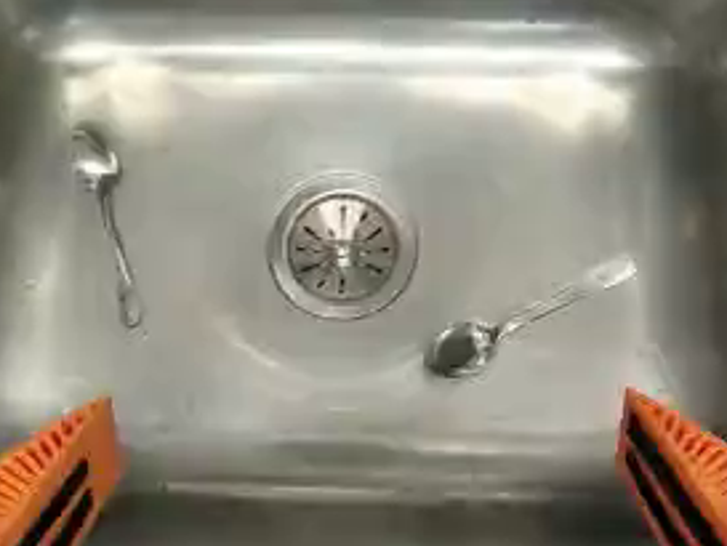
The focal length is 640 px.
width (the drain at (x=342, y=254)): 10 centimetres
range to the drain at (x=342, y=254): 48 centimetres
